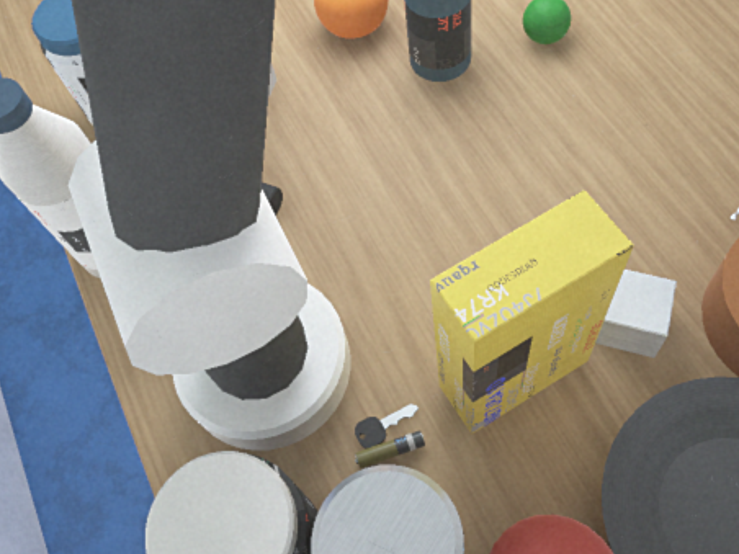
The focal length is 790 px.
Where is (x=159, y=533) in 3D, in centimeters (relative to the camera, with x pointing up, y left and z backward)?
(-13.1, 10.7, -40.7)

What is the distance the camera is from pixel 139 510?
120.4cm

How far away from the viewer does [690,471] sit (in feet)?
1.577

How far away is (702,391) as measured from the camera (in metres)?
0.491

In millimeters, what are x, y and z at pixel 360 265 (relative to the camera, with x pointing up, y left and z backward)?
(8, 6, -572)

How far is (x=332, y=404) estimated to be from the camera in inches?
20.12

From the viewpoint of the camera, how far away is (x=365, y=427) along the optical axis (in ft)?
1.693

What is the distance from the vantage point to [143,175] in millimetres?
295

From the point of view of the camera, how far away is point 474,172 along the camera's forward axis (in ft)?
1.959

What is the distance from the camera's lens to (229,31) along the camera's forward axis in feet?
0.810

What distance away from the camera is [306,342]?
0.507m

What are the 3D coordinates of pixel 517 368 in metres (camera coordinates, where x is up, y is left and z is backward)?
(-0.051, -0.083, -0.442)

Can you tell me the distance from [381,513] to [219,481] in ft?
0.294

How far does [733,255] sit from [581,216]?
164 mm
